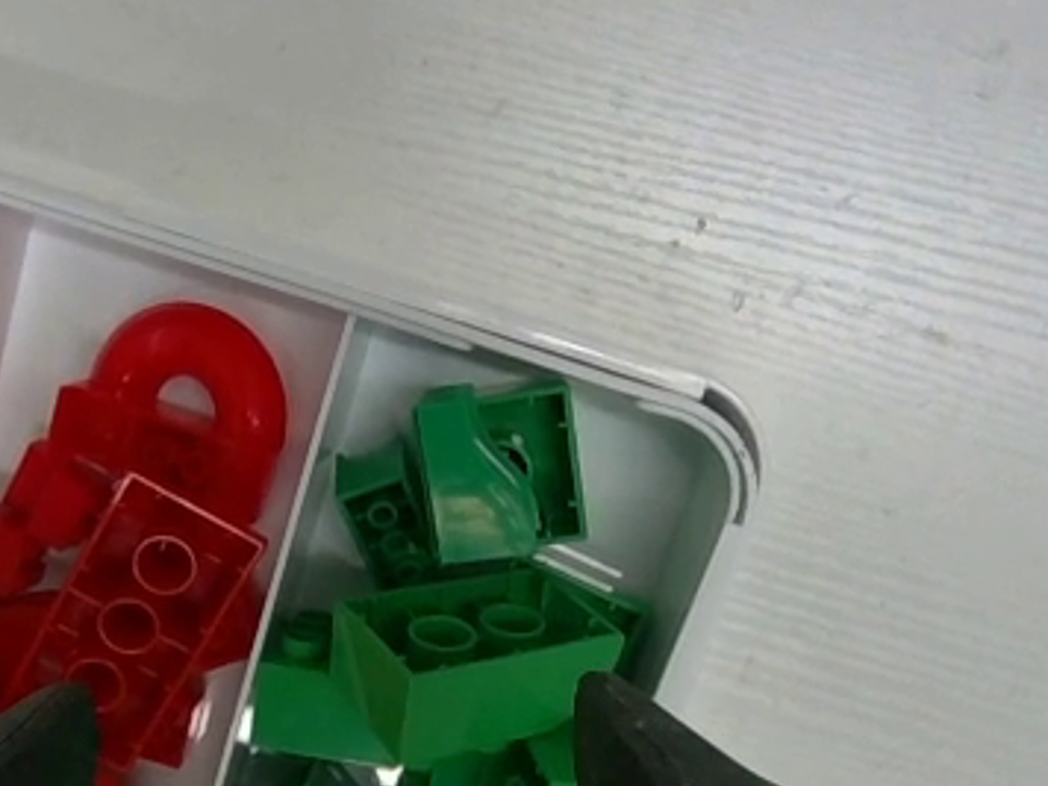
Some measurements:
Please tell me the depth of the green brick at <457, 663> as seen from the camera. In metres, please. 0.216 metres.
